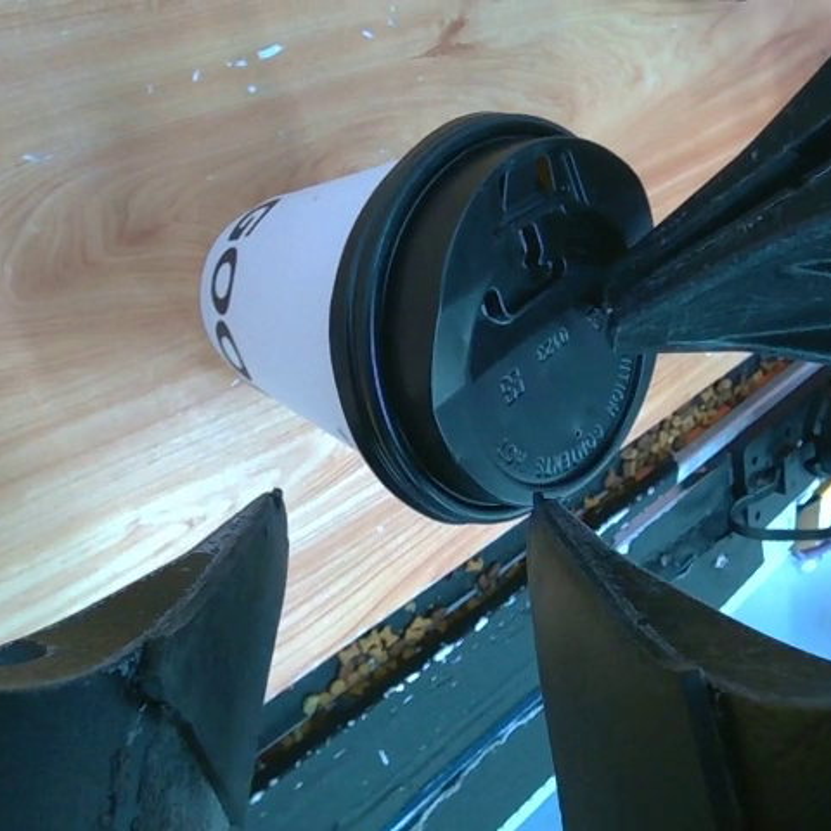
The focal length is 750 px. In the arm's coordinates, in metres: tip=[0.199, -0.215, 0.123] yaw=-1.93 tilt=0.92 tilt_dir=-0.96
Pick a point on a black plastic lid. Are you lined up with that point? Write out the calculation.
Black plastic lid: at (489, 388)
Where the gripper would land if lowered vertically: (395, 505)
Error right in the image ≈ 0.016 m
Error up in the image ≈ 0.024 m
Image right, in the arm's axes = (cos(yaw), sin(yaw)) = (cos(-1.93), sin(-1.93)) = (-0.352, -0.936)
Image up, in the arm's axes = (-sin(yaw), cos(yaw)) = (0.936, -0.352)
Move = error right * image right + error up * image up = 0.016 * (-0.352, -0.936) + 0.024 * (0.936, -0.352) = (0.017, -0.023) m
Goal = tip + move = (0.199, -0.215) + (0.017, -0.023) = (0.216, -0.238) m
Length of the move = sqrt(0.017^2 + (-0.023)^2) = 0.029 m
Lined up (within 0.02 m)? 0.029 >= 0.02, so no
